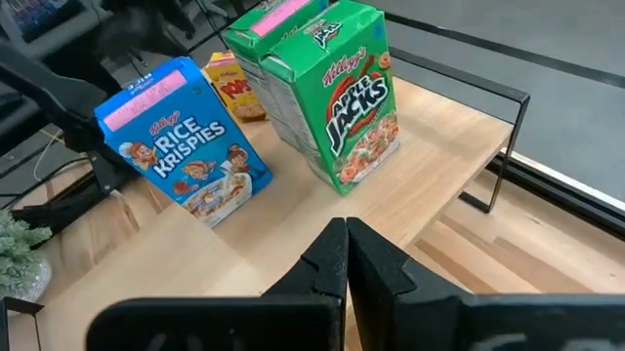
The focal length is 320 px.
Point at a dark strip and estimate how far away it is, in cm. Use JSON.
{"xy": [604, 77], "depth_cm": 141.3}
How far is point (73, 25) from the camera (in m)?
0.769
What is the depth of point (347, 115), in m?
0.216
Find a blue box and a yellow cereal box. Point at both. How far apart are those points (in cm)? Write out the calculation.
Blue box: pixel (170, 128), depth ≈ 21.1 cm
Yellow cereal box: pixel (225, 71), depth ≈ 50.7 cm
Gap in the image plane ≈ 14.5 cm
Depth gap = 50.7 - 21.1 = 29.6 cm
Distance = √(gap in the image plane² + depth gap²) = √(14.5² + 29.6²) = 33.0 cm
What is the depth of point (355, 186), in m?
0.268
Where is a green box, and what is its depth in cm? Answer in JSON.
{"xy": [330, 83], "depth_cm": 19.2}
